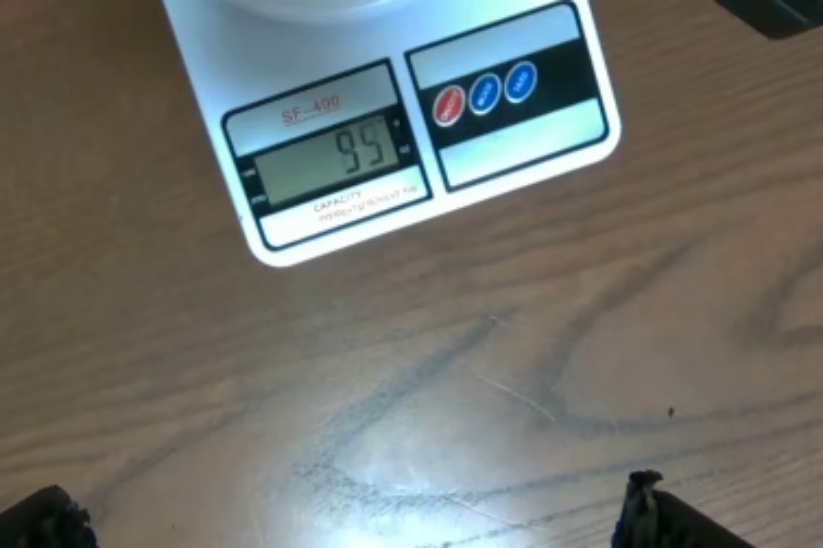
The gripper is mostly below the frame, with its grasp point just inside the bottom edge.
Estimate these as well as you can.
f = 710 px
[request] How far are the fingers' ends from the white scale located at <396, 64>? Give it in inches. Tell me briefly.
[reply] Close to 8.1 in.
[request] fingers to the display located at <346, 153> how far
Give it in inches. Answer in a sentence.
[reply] I estimate 7.6 in.
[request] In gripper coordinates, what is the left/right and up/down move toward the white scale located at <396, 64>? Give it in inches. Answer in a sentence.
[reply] Move the gripper 0.6 in to the right and 1.1 in up.
